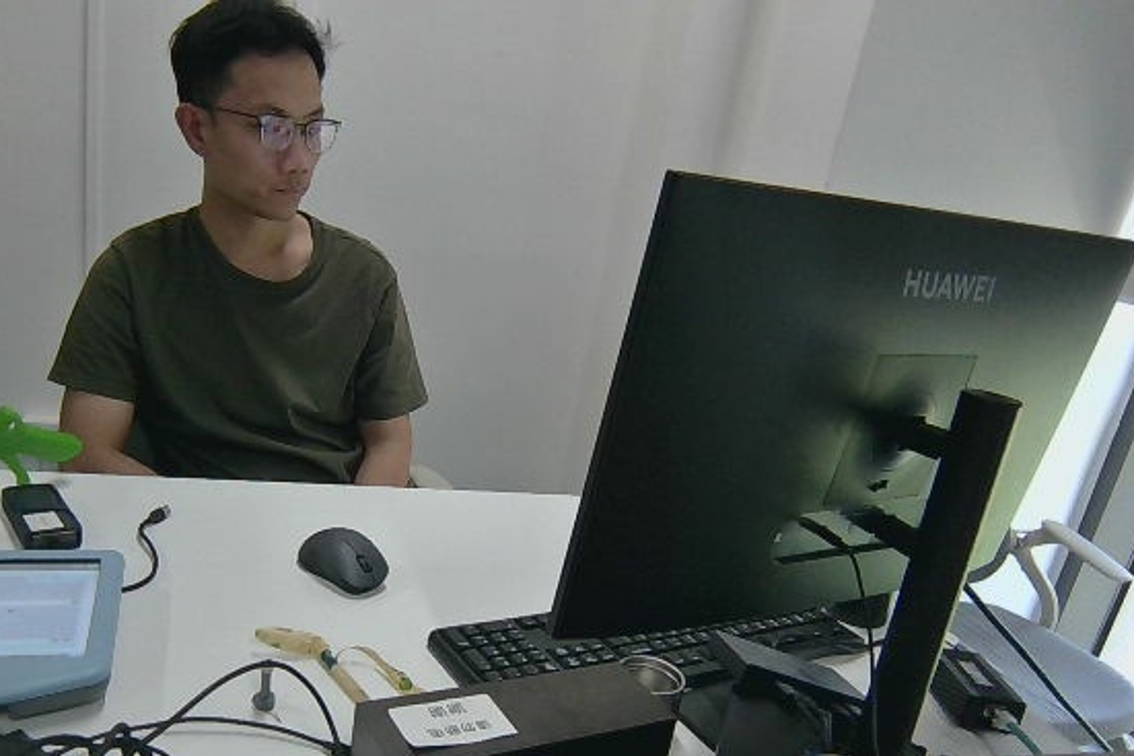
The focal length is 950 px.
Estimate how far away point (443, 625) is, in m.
0.921
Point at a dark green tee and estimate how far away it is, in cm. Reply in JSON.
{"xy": [250, 375], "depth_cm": 134.6}
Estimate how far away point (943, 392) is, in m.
0.716
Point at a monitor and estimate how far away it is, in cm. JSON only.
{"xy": [803, 324], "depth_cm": 61.9}
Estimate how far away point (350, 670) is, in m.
0.823
